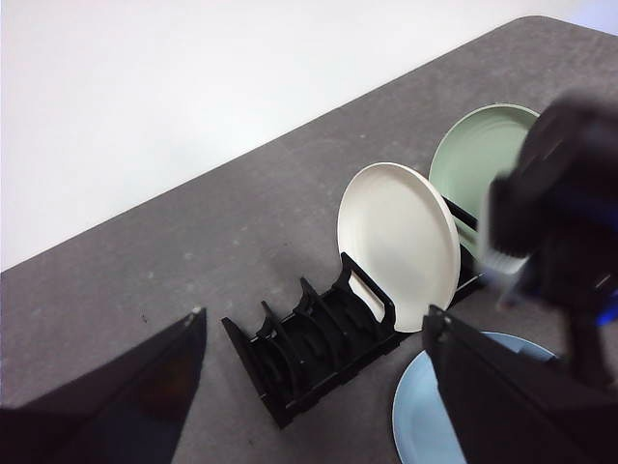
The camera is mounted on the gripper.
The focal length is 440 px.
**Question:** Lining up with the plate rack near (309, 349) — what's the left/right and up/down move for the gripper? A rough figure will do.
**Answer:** 9 millimeters to the left; 257 millimeters down

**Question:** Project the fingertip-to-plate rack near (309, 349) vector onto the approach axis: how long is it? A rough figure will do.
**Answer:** roughly 348 millimeters

